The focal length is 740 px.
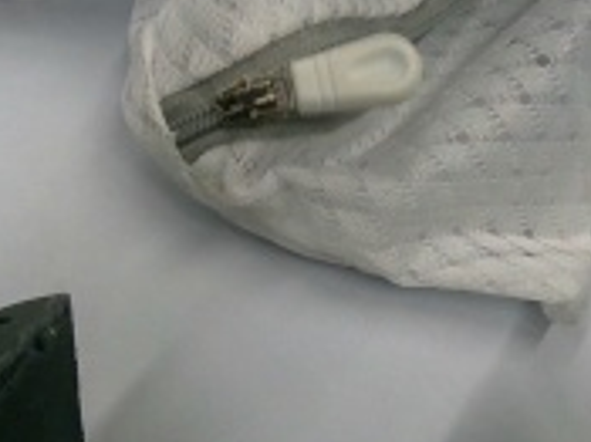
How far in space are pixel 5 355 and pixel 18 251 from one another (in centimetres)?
5.5

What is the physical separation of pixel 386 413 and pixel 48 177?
74 millimetres

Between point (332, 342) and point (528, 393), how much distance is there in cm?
3.5

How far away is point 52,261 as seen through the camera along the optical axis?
0.127 metres

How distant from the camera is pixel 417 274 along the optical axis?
5.03 inches

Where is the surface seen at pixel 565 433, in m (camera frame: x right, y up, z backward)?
(0.046, -0.036, -0.121)

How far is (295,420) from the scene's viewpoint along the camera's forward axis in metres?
0.117

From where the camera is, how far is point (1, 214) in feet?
0.428

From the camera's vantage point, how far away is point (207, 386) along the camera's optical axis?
0.118m

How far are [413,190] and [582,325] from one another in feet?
0.135

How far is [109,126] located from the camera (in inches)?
5.65

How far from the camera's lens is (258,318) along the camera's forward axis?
126 mm

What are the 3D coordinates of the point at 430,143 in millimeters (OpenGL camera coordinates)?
(23, 13, -128)

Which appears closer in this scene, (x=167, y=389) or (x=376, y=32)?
(x=167, y=389)

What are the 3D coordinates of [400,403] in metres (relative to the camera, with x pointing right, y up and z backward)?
(0.018, -0.031, -0.121)

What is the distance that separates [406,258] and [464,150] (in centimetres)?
2.1

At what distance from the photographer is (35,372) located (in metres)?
0.078

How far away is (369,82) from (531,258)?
1.70 inches

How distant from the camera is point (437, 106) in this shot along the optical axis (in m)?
0.133
